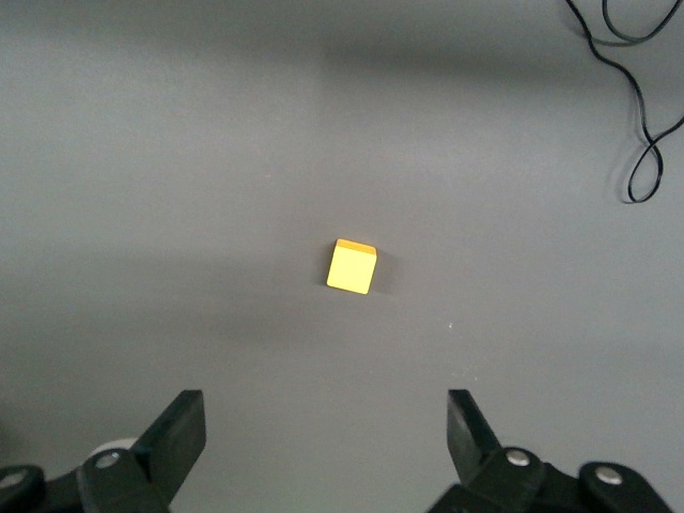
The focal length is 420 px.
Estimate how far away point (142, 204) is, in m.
0.532
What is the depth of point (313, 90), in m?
0.497
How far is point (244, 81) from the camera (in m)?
0.497
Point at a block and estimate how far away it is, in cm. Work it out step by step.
Location: (355, 259)
Edges: (332, 261), (373, 271)
Apparent size = √((373 − 332)² + (271 − 261)²) = 42 px
Physical size ≈ 5.0 cm
Depth = focal length × physical size ÷ apparent size = 420 × 5.0 ÷ 42 = 50.0 cm
